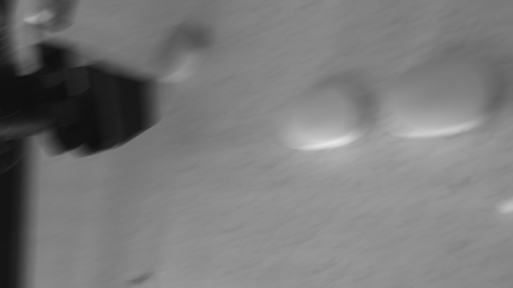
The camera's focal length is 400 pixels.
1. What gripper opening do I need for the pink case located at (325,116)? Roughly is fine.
6 cm
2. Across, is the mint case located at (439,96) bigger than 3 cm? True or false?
True
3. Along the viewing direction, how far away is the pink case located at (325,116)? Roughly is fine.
28 cm
